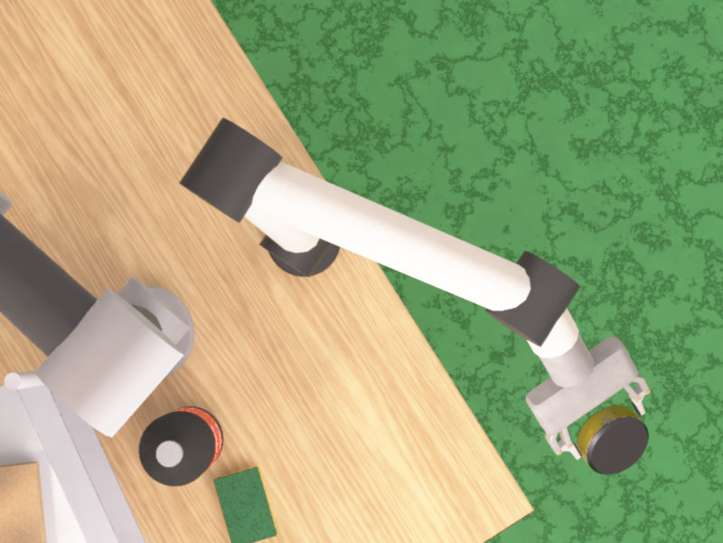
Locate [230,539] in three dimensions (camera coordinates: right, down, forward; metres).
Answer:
(-0.172, 0.353, 2.406)

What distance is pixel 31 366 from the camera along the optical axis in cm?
244.0

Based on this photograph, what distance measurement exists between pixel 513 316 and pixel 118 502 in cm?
67.5

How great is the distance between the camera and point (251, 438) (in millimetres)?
2440

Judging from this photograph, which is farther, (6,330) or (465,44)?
(465,44)

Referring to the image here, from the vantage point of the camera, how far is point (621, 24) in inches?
134.01

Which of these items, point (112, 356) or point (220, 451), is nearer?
point (112, 356)

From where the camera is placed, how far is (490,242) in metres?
3.386

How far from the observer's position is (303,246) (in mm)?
2245

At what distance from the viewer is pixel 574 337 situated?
2098 millimetres

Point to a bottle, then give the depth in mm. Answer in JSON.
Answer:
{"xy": [181, 445], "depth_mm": 2148}

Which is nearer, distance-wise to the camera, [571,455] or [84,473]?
[84,473]

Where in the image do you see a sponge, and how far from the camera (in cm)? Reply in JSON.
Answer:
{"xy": [245, 506], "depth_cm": 240.8}

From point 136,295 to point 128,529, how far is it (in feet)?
1.187

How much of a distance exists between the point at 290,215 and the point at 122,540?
696 millimetres

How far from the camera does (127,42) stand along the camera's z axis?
2.458m

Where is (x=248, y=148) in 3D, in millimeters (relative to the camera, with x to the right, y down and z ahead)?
(-115, -125, 1870)

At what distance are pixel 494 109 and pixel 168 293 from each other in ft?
3.780

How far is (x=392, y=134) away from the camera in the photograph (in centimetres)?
339.1
